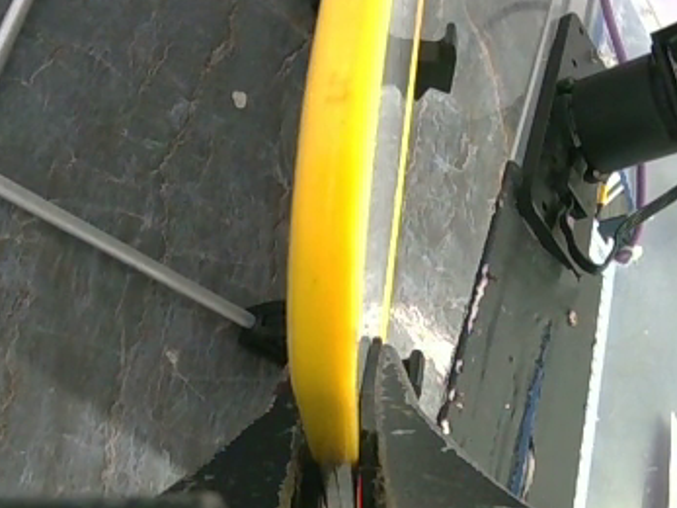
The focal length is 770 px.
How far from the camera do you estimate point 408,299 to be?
0.326 m

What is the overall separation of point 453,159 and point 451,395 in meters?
0.120

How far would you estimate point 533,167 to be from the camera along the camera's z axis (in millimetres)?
431

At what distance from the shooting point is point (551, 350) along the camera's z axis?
0.410m

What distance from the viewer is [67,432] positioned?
0.652ft

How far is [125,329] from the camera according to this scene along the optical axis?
0.219m

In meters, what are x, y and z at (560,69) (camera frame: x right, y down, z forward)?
(0.144, -0.119, 0.494)

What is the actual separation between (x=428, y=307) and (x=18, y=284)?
0.186 meters

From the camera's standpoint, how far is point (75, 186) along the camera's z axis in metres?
0.217

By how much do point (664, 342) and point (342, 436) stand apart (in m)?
0.521

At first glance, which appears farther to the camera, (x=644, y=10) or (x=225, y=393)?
(x=644, y=10)

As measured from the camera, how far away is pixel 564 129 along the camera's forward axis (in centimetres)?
46.4

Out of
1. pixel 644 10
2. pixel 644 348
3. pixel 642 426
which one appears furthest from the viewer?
pixel 644 10

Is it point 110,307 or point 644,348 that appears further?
point 644,348

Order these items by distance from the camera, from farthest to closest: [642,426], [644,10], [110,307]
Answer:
1. [644,10]
2. [642,426]
3. [110,307]

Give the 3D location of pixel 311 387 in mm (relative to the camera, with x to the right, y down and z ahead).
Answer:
(-3, 15, 87)

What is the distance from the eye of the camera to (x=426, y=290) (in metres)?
0.339

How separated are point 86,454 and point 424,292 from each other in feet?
0.573

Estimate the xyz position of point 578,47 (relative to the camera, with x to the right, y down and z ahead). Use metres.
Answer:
(0.167, -0.143, 0.530)

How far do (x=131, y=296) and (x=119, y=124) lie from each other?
0.173 feet

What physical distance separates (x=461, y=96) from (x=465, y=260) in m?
0.092

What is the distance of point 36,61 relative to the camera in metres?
0.216

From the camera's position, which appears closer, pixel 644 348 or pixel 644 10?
pixel 644 348
